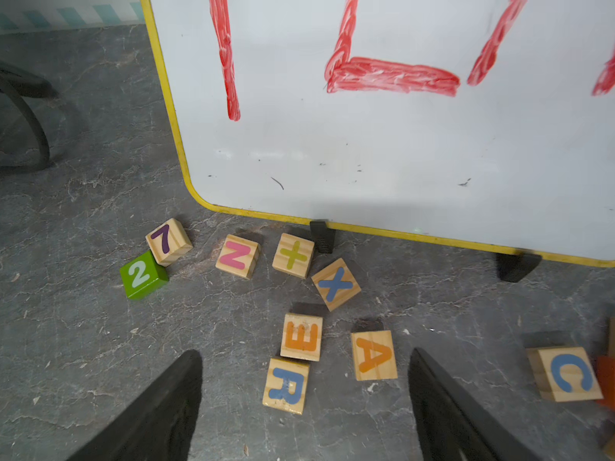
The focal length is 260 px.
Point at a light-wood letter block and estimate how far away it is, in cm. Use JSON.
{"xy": [285, 394], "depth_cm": 18.6}
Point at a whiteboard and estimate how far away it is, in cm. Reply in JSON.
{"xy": [531, 164], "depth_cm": 16.2}
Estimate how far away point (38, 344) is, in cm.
22.8
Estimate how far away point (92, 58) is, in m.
0.348
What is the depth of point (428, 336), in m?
0.202
